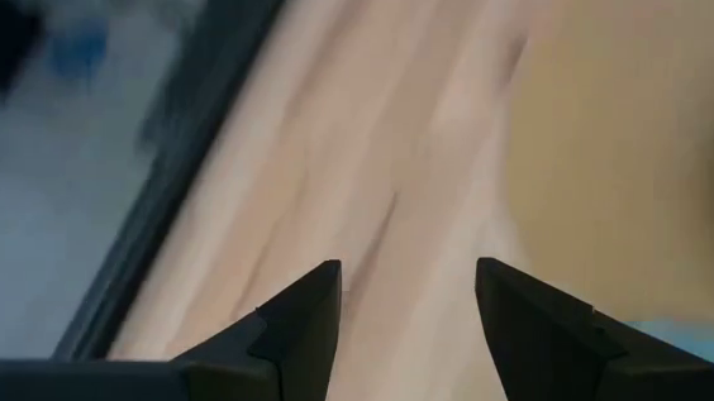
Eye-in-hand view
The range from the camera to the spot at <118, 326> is 36.2 cm.
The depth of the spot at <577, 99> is 28.0 cm.
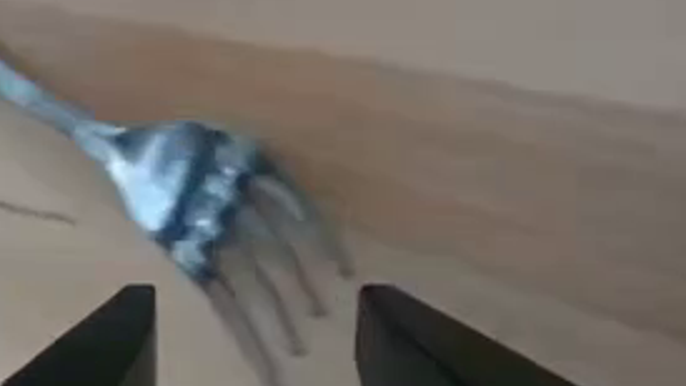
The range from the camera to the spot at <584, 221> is 12.5 cm.
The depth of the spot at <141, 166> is 15.4 cm.
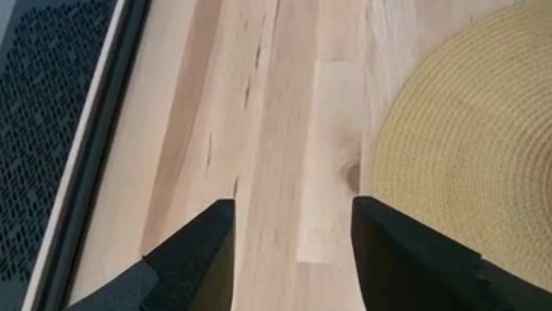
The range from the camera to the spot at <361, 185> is 38.6 cm.
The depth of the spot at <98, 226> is 41.6 cm.
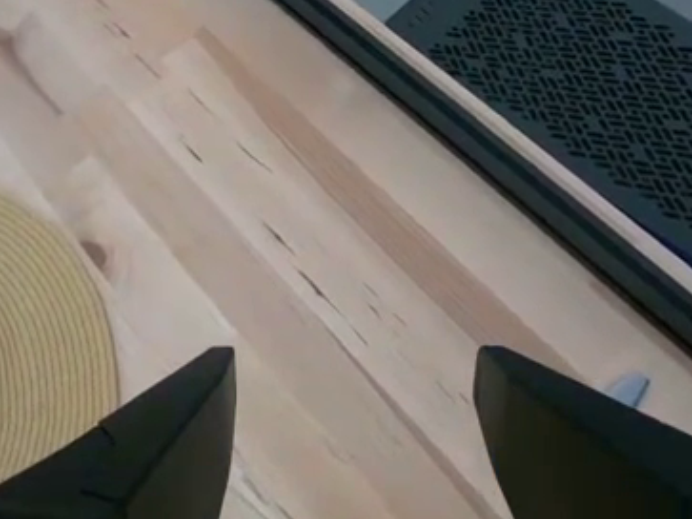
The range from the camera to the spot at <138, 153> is 43.3 cm.
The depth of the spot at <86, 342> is 38.0 cm.
